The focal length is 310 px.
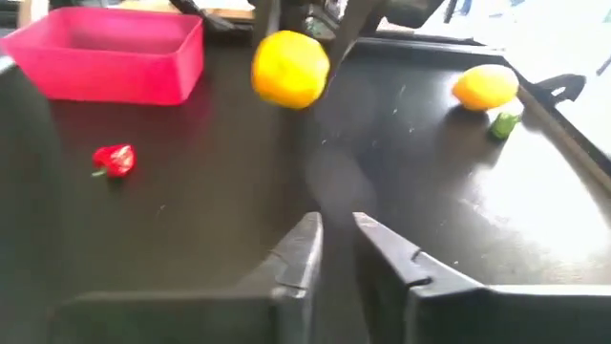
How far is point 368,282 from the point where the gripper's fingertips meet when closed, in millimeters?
28

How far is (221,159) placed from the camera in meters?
0.31

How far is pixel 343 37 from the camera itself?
0.23 meters

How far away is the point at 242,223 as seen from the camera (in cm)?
25.9

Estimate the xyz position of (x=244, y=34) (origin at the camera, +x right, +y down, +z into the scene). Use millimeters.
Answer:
(-108, -226, 505)

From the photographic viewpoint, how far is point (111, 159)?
261 mm

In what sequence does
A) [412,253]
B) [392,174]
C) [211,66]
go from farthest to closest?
[211,66] → [392,174] → [412,253]

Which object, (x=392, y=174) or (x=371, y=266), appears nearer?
(x=371, y=266)

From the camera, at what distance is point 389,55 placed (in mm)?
527

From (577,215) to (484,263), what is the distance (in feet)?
0.42

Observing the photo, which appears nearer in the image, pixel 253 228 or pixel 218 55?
pixel 253 228

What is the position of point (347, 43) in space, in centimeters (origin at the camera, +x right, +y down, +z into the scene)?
(2.6, -9.5, 22.7)

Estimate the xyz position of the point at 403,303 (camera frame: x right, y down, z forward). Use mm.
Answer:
(19, 26, 62)

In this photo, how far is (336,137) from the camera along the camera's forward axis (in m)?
0.35

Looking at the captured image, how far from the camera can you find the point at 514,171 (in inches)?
13.22

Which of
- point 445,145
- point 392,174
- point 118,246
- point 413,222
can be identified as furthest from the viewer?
point 445,145

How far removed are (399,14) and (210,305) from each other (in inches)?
10.24

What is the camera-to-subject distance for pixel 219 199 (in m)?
0.28

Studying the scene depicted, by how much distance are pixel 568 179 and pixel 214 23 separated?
0.53 meters

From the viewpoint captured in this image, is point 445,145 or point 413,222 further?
point 445,145

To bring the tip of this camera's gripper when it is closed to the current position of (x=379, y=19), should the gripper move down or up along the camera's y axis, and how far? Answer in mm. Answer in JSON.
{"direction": "up", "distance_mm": 134}

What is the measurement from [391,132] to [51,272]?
340mm

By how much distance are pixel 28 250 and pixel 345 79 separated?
397mm

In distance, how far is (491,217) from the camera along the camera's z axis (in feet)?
0.94

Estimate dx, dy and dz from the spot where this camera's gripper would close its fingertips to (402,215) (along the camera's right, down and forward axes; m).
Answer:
(0.071, 0.019, 0.169)

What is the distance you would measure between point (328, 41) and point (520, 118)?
298mm

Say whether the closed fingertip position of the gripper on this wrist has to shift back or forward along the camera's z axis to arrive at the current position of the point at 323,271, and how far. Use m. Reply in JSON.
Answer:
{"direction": "forward", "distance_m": 0.123}
